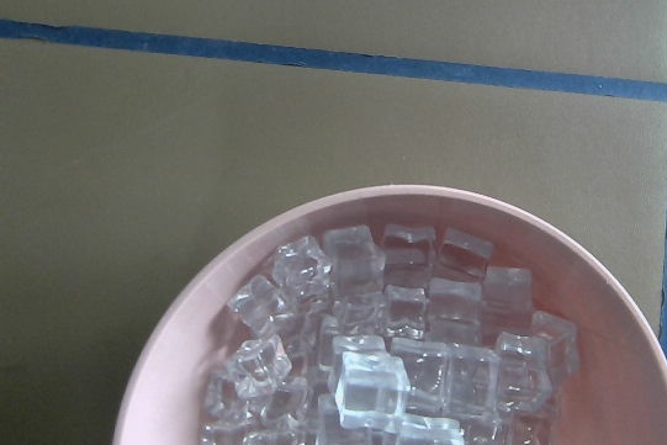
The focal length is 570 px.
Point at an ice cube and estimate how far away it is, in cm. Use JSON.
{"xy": [374, 387], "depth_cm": 22.5}
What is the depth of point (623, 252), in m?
0.306
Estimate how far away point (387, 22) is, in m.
0.307
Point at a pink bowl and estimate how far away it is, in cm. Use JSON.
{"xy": [620, 404], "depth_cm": 23.5}
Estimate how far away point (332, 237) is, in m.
0.241
